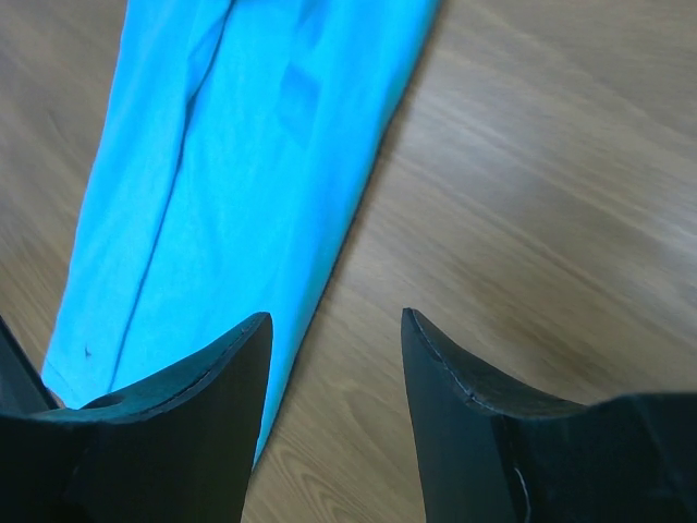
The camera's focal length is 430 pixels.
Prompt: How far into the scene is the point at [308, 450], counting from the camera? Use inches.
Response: 10.4 in

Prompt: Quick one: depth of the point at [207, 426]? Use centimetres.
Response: 8.2 cm

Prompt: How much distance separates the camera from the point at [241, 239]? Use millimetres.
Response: 274 mm

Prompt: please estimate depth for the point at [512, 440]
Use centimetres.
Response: 4.7 cm

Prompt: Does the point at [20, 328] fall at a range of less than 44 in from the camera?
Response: yes

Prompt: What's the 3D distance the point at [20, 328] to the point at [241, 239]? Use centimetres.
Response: 34.2 cm

